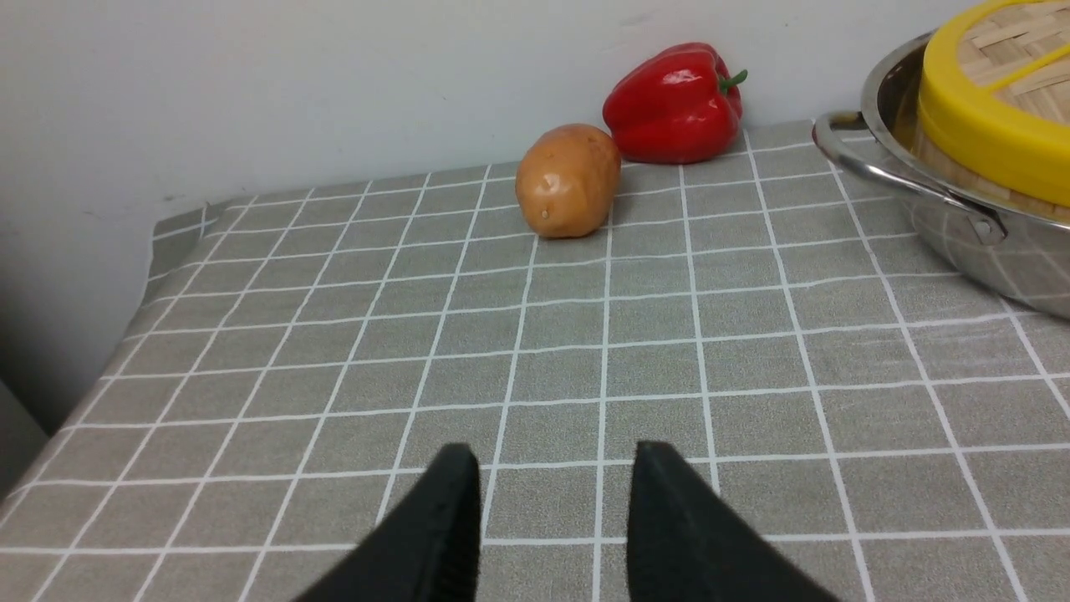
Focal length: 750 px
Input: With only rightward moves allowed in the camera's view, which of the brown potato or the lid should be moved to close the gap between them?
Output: The brown potato.
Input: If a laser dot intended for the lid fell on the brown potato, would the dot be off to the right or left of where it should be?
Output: Left.
